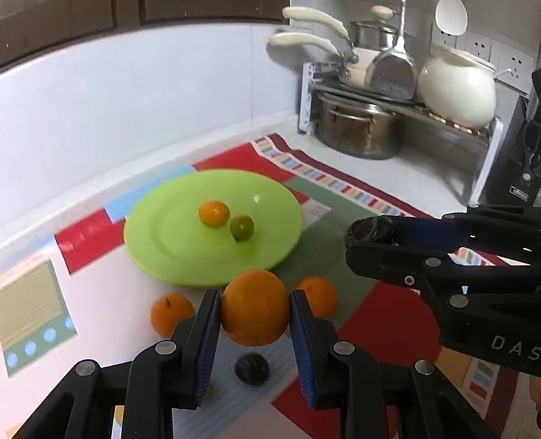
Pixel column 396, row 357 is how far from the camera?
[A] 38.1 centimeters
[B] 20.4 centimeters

[B]

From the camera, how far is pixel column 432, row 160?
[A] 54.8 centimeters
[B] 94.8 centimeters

[A]

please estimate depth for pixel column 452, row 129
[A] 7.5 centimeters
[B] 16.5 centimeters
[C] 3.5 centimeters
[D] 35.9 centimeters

[D]

